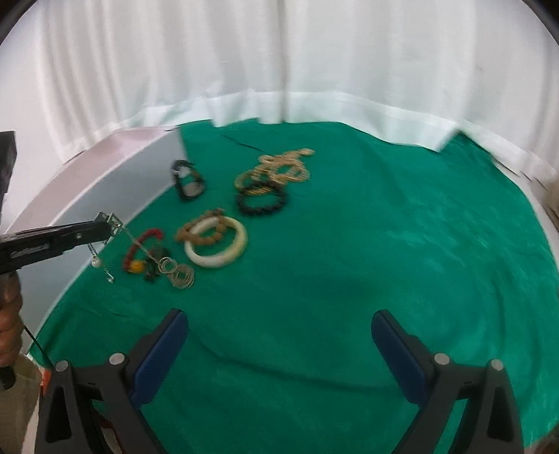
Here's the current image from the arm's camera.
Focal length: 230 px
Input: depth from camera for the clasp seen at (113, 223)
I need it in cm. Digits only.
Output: 18.3
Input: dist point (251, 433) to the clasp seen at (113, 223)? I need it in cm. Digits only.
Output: 22.8
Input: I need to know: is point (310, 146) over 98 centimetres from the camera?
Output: Nope.
